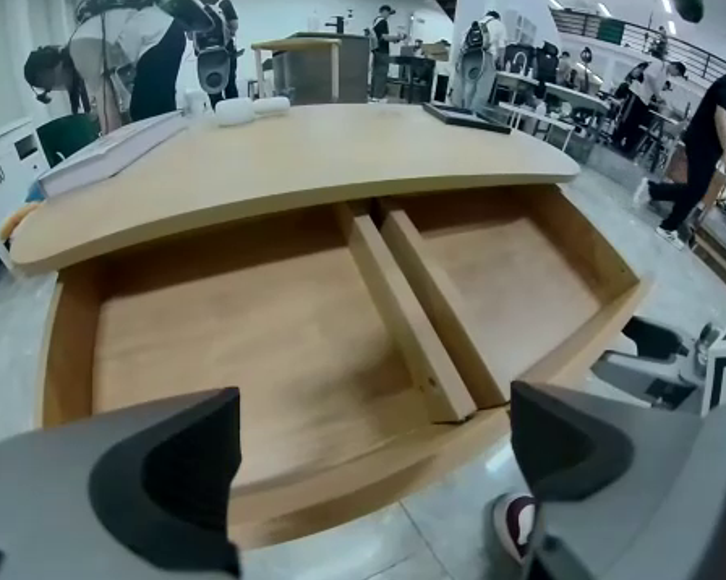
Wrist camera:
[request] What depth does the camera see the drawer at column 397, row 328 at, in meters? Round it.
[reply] 0.20 m
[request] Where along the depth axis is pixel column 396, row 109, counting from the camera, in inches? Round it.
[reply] 19 in
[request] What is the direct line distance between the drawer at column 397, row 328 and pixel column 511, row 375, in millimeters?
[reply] 136 mm
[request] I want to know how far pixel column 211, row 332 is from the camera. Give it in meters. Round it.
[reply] 0.22 m
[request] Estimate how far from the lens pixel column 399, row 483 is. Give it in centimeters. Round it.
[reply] 12 cm
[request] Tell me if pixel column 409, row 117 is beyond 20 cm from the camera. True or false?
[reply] true
